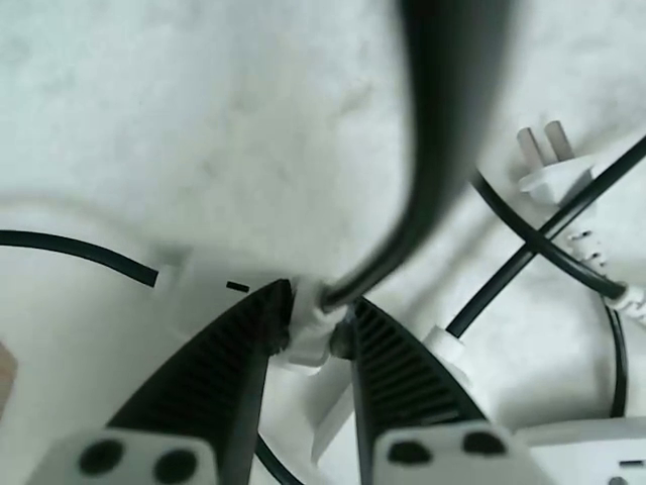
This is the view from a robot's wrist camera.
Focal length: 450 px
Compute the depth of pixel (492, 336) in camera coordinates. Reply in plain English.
Measured from the camera, pixel (492, 336) is 0.158 metres away.
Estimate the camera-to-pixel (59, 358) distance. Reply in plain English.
Pixel (59, 358) appears at a camera distance of 0.157 metres.
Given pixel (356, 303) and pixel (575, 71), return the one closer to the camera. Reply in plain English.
Checking pixel (356, 303) against pixel (575, 71), the one with less depth is pixel (356, 303).
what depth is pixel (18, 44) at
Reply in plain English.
The camera is separated from pixel (18, 44) by 0.150 metres.
